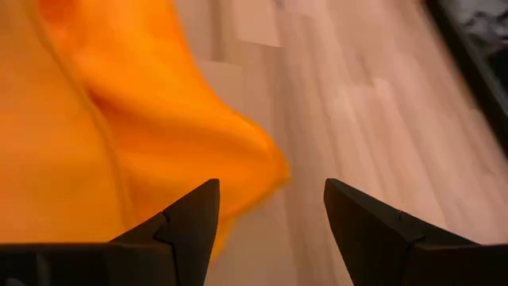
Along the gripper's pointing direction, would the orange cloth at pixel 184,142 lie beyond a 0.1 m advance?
No.
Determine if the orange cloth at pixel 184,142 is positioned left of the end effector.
Yes.
